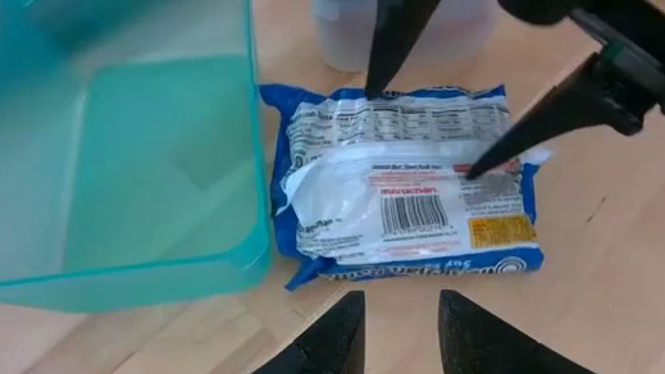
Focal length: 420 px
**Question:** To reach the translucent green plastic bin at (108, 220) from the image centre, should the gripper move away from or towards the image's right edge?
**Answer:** away from

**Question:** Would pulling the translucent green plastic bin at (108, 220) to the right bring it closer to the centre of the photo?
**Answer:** yes

